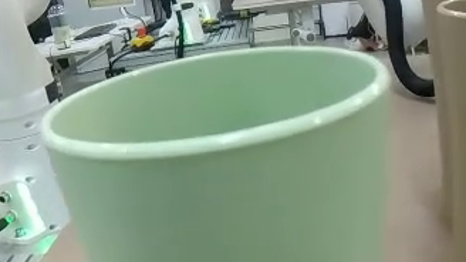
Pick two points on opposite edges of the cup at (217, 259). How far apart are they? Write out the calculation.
True size ≈ 6.3 cm
Edge pixels: (88, 259), (380, 259)
Size in pixels = 380 - 88 = 292 px
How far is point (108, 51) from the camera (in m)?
2.408
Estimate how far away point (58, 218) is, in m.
0.703
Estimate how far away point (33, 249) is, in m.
0.672
